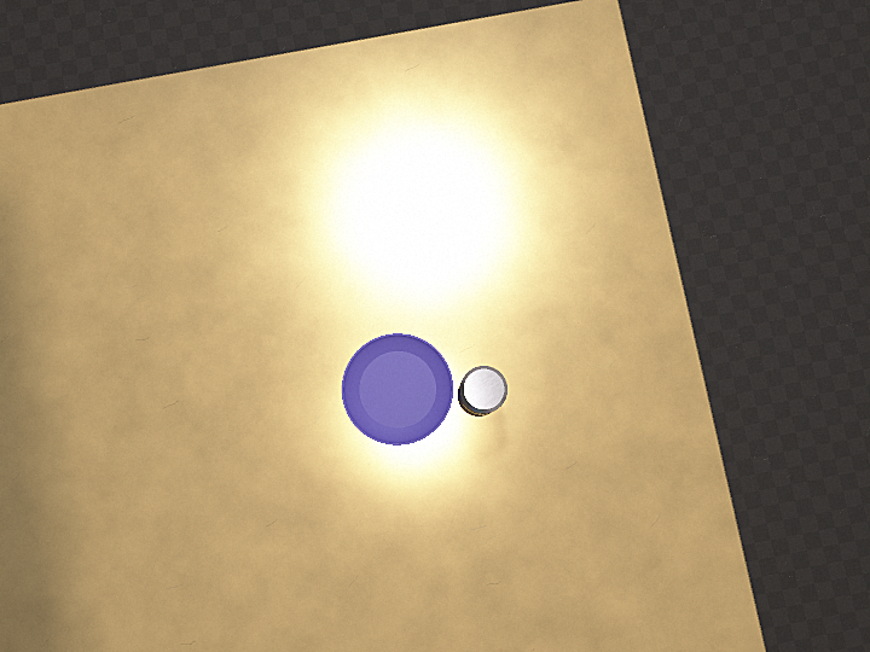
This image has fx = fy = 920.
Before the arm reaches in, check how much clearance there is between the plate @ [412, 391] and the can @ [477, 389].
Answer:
0.5 cm
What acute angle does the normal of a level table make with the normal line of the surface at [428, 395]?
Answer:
0 degrees
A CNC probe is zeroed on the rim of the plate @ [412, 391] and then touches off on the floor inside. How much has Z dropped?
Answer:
1.0 cm
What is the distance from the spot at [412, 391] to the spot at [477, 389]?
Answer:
15.1 cm
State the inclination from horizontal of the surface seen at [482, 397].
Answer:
0 degrees
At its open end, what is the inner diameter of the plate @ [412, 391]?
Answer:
13.4 cm
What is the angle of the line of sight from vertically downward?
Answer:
7 degrees
